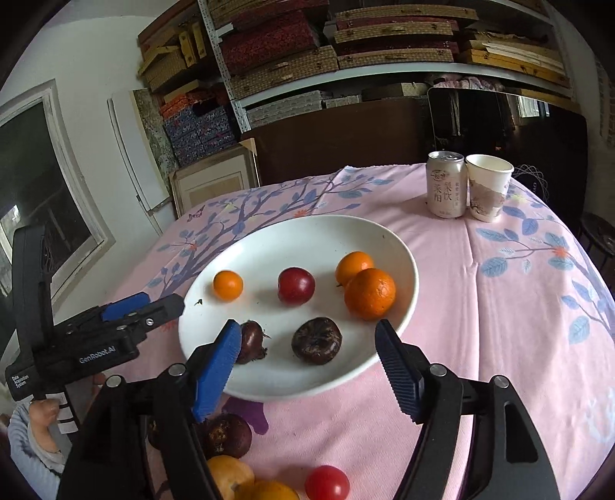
In a camera frame with z pointing forward, is the z-offset from the red plum to the dark chestnut positive or negative? -> negative
After rotating the image a quarter turn to the left, would the dark chestnut sit above or below the paper cup? -> below
On which side should I place a label so it sits over the paper cup, right or left? -> right
Calling sorted(objects, key=lambda o: o.y) on pixel coordinates with y pointing down, which is last, the dark chestnut or the red plum? -> the dark chestnut
If this photo were converted to a disparity image with closer points shown lighter, which would be lighter, the red plum or the dark chestnut? -> the dark chestnut
